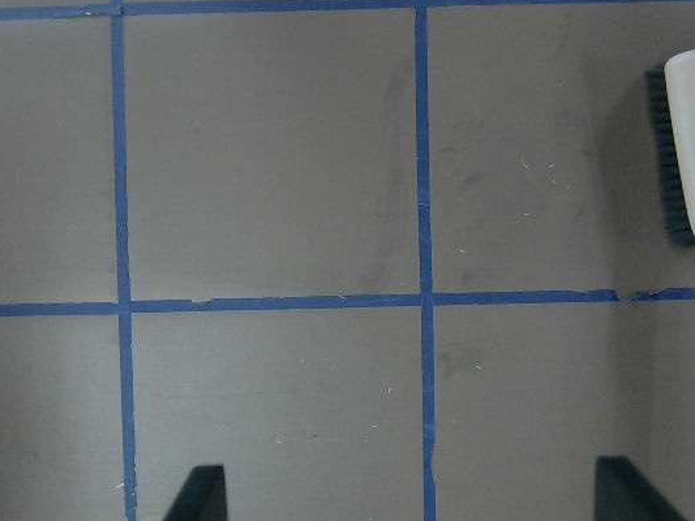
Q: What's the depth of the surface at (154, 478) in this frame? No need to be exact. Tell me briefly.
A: About 49cm from the camera.
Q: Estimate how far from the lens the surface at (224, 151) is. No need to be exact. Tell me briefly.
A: Close to 48cm.
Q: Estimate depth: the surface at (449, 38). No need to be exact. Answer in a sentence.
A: I'd estimate 47cm.
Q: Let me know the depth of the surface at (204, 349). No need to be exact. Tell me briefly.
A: 49cm from the camera.
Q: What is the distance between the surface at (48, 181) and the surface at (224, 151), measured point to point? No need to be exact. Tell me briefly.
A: 14cm or so.
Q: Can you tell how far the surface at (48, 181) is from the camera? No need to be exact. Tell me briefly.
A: Approximately 49cm.
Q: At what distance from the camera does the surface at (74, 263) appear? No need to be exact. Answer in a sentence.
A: I'd say 49cm.
